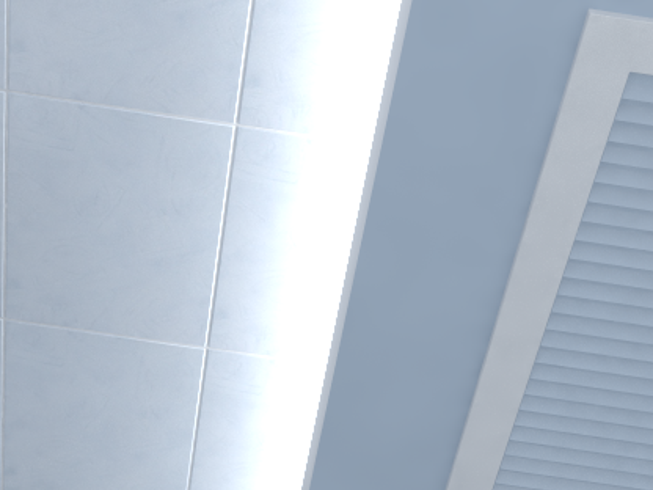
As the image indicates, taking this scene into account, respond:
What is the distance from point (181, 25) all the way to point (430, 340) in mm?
417

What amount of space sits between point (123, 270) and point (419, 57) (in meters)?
0.57

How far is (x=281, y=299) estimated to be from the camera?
1672 mm

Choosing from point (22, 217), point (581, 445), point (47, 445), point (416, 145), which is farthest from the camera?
point (47, 445)

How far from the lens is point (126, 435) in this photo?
1826mm

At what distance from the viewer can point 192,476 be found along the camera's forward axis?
1.87 m

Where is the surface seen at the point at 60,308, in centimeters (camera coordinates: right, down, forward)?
(-33, 8, 170)

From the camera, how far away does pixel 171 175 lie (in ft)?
5.14

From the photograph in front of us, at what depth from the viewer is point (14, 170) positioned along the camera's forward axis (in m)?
1.57

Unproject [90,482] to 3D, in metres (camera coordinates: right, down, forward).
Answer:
(-0.32, 0.32, 1.88)

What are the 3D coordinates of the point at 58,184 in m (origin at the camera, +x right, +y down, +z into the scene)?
(-0.31, -0.07, 1.58)

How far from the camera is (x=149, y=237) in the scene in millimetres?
1624

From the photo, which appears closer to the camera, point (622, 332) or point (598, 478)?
point (622, 332)

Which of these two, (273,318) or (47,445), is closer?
(273,318)

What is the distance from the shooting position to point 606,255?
1.36m

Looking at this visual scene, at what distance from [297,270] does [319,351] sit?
0.42 ft

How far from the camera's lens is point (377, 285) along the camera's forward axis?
4.58 ft

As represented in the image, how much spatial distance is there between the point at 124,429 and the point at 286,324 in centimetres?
29

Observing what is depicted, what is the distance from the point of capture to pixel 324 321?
169 cm

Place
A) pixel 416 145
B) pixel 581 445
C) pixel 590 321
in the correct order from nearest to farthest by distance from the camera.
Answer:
pixel 416 145, pixel 590 321, pixel 581 445

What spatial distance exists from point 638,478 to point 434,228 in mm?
411

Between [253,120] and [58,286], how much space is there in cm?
35

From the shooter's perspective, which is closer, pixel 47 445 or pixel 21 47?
pixel 21 47
